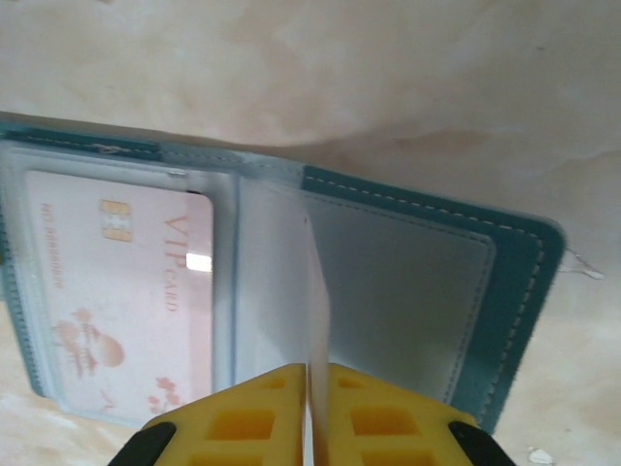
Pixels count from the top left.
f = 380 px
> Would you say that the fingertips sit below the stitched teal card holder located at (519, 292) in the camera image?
yes
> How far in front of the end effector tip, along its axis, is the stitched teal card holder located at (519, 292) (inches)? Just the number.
0.7
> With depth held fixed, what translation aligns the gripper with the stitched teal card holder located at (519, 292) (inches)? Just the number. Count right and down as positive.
2.2, -0.5
